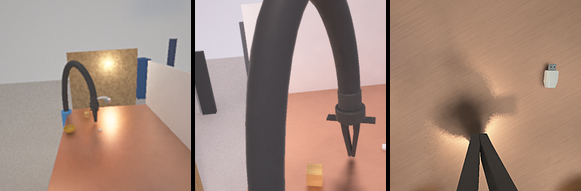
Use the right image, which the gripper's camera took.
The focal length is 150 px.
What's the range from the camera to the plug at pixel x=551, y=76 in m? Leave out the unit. 0.171
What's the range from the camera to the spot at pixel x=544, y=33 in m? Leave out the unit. 0.168
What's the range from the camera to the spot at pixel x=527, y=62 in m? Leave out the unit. 0.172
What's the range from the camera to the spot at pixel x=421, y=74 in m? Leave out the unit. 0.154
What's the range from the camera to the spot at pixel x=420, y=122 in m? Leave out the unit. 0.164
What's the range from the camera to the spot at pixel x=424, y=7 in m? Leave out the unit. 0.141
